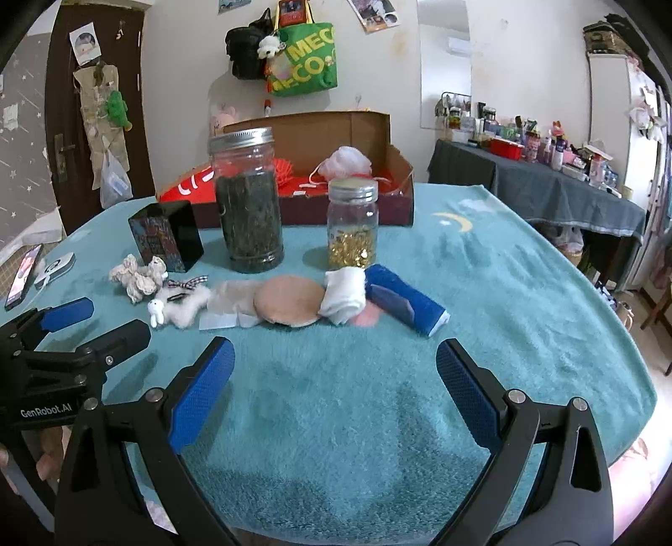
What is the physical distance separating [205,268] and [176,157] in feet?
5.239

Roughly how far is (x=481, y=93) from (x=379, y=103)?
59.5 cm

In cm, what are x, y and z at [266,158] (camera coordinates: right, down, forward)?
(-5.5, -8.9, 19.3)

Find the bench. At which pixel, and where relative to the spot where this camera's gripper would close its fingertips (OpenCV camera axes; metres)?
[504,273], offset (0.167, -0.031, 0.087)

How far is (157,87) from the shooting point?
3.517ft

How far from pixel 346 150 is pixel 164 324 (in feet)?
1.314

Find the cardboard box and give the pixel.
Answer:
(395, 168)

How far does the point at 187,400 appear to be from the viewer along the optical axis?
0.216ft

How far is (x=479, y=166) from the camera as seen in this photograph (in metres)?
0.745

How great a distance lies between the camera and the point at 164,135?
1.262 m

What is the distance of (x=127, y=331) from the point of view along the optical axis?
0.355 feet

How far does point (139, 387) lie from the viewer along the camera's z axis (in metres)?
0.121

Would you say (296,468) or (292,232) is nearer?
(296,468)

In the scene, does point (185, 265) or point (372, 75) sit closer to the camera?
point (185, 265)

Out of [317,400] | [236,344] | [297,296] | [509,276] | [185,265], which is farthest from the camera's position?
[185,265]

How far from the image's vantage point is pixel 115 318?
173mm

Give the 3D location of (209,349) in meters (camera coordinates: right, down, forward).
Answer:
(-0.053, 0.035, 0.098)

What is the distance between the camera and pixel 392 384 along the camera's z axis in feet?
0.434

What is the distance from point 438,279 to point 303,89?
3.874 ft
